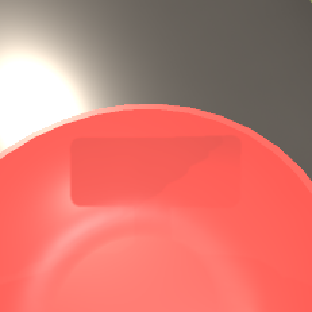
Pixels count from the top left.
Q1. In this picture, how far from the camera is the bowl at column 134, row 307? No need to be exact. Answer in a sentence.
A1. The z-distance from the camera to the bowl at column 134, row 307 is 9 inches.

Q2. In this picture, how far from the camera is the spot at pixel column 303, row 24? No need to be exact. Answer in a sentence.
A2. The z-distance from the camera to the spot at pixel column 303, row 24 is 12 inches.

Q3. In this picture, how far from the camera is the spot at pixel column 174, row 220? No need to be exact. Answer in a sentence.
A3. The z-distance from the camera to the spot at pixel column 174, row 220 is 10 inches.

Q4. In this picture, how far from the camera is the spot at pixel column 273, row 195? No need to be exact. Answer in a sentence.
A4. The z-distance from the camera to the spot at pixel column 273, row 195 is 9 inches.

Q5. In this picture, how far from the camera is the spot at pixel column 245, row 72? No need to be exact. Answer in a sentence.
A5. The z-distance from the camera to the spot at pixel column 245, row 72 is 11 inches.

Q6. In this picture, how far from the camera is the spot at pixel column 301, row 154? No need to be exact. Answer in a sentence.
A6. The z-distance from the camera to the spot at pixel column 301, row 154 is 10 inches.

